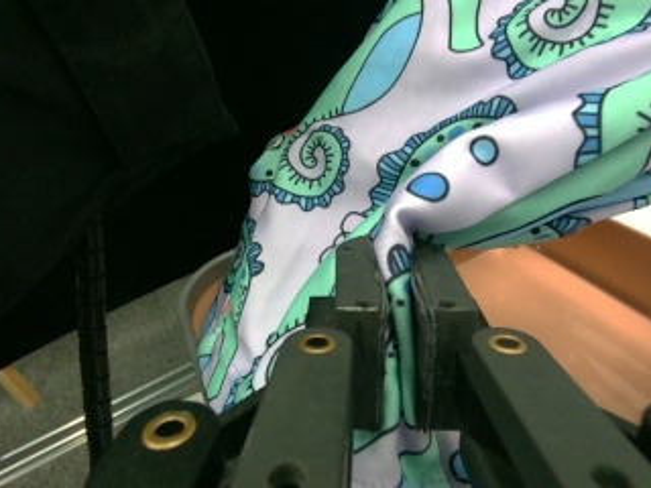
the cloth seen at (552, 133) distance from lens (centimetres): 8.7
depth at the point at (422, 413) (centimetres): 8.1
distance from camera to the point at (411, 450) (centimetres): 8.6
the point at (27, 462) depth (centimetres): 104.9
